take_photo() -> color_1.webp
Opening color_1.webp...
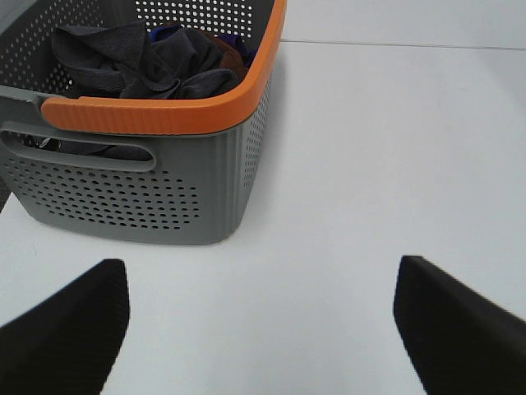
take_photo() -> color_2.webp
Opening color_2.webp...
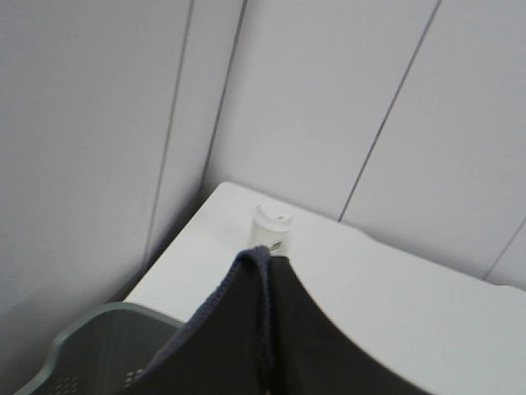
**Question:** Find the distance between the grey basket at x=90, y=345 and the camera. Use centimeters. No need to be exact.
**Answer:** 44 cm

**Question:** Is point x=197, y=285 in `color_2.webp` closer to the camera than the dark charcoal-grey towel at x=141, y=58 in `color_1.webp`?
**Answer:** no

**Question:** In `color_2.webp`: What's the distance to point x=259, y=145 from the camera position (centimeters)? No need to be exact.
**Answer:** 107 cm

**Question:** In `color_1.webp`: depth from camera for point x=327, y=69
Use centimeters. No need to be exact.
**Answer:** 66 cm

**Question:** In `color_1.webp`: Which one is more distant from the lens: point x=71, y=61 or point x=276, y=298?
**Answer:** point x=71, y=61

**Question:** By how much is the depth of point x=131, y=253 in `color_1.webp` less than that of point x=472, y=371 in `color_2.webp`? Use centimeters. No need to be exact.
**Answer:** 35 cm

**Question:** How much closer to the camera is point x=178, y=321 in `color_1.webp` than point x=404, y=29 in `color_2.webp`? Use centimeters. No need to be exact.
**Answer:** 51 cm

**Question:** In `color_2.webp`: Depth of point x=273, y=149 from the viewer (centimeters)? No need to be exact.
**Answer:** 107 cm

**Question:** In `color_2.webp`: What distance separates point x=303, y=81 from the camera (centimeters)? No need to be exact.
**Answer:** 97 cm

